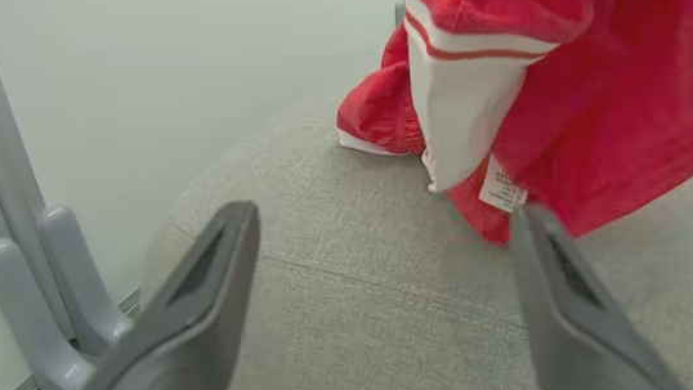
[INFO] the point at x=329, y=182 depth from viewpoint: 42 centimetres
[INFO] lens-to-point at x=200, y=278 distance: 9 centimetres
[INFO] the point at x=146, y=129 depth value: 78 centimetres
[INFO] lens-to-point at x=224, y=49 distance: 89 centimetres
